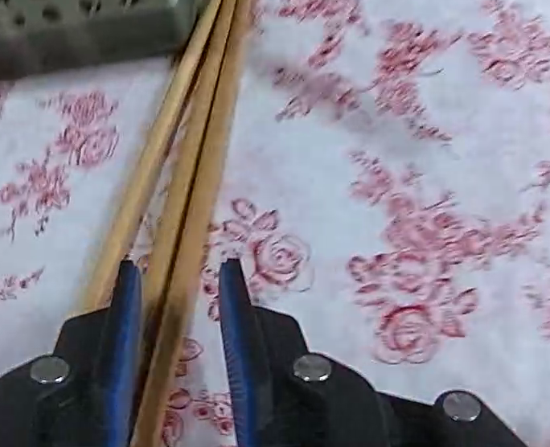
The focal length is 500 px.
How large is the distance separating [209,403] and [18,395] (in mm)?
68

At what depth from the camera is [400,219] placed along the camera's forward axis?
0.507ft

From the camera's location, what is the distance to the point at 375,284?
144 mm

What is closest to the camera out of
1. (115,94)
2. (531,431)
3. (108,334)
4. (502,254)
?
(108,334)

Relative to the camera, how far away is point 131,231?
156 mm

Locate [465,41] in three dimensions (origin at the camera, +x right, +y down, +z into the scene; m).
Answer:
(0.086, -0.075, 0.194)

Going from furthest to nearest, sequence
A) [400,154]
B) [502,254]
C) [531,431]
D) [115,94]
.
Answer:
[115,94]
[400,154]
[502,254]
[531,431]

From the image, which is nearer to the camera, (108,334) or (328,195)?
(108,334)

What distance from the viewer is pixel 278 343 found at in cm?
9.5

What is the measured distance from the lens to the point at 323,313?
0.141 metres

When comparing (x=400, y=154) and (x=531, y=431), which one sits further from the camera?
(x=400, y=154)

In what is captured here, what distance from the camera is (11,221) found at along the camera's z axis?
162 millimetres

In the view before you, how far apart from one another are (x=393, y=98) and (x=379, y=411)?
13.1 cm

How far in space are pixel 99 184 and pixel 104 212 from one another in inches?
0.50

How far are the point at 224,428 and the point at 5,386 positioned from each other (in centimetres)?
6.9

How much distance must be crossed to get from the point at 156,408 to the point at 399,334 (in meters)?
0.070

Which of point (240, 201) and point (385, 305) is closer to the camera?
point (385, 305)

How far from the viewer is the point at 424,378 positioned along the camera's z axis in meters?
0.130

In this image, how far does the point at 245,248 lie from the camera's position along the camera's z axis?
0.502 feet

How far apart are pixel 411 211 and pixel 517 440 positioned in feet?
0.310

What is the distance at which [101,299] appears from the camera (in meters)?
0.144

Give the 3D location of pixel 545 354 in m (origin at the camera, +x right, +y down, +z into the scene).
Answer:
(0.082, 0.041, 0.128)

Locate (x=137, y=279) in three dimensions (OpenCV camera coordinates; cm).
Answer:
(-3.2, 1.3, 11.2)
